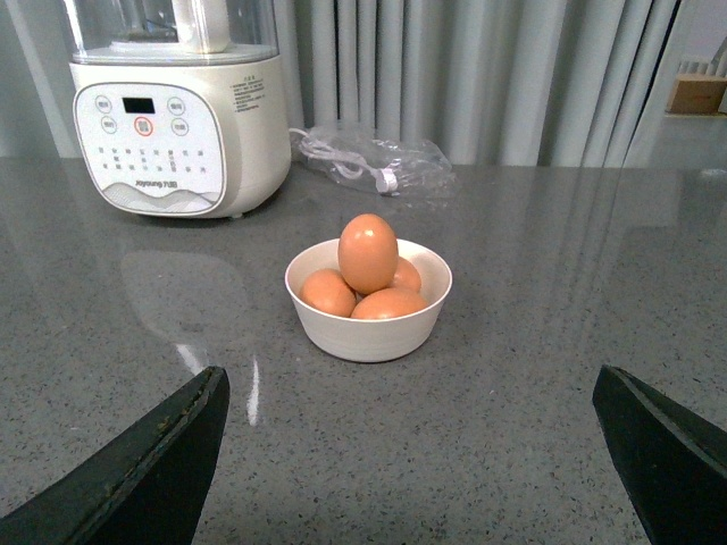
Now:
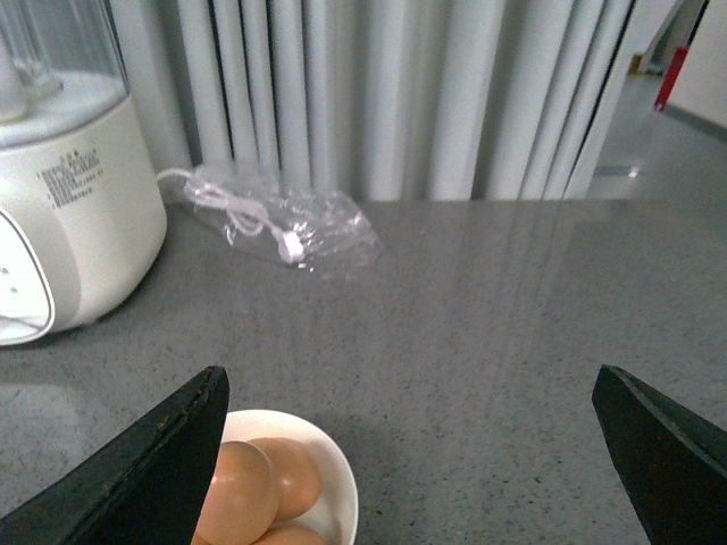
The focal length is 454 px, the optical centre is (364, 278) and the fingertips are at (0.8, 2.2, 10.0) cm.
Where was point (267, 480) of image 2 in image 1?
[391, 245]
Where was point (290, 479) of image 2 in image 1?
[401, 275]
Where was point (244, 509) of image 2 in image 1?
[377, 255]
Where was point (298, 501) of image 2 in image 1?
[406, 285]
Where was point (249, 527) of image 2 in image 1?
[377, 268]
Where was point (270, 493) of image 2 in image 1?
[393, 254]
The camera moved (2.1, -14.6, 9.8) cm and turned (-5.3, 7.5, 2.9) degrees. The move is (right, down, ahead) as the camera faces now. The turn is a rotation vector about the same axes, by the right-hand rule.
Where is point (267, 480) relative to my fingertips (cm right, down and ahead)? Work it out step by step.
Match in image 1: (391, 245)
Lens distortion: small
Without the rotation = (391, 245) rotated by (5.3, -7.5, -2.9) degrees = (329, 202)
Disparity in y = 202 − 480 = -278 px
Pixels from centre = 202 − 278 = -76 px
Depth = (focal length × move down − pixels from centre × move ahead) / disparity = (454 × (-14.6) − (-76) × 9.8) / (-278) = (-6628.4 − (-744.8)) / (-278) = -5883.6 / (-278) = 21.2 cm
Right of the camera ≈ -4.6 cm
Down from the camera ≈ 9.6 cm
From the fingertips = (right, down, depth) − fingertips = (-4.6, 9.6, 21.2) − (0.8, 2.2, 10.0) = (-5.4, 7.4, 11.2) cm
Would closing now pinch that exact spot? no
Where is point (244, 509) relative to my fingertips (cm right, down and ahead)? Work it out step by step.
Match in image 1: (377, 255)
Lens distortion: small
Without the rotation = (377, 255) rotated by (5.3, -7.5, -2.9) degrees = (315, 213)
Disparity in y = 213 − 509 = -296 px
Pixels from centre = 213 − 278 = -65 px
Depth = (focal length × move down − pixels from centre × move ahead) / disparity = (454 × (-14.6) − (-65) × 9.8) / (-296) = (-6628.4 − (-637)) / (-296) = -5991.4 / (-296) = 20.2 cm
Right of the camera = (x − centre x) × depth / focal length = (244 − 364) × 20.2 / 454 = -5.3 cm
Down from the camera = (y − centre y) × depth / focal length = (509 − 278) × 20.2 / 454 = 10.3 cm
From the fingertips = (right, down, depth) − fingertips = (-5.3, 10.3, 20.2) − (0.8, 2.2, 10.0) = (-6.1, 8.1, 10.2) cm
Would closing now pinch that exact spot? no
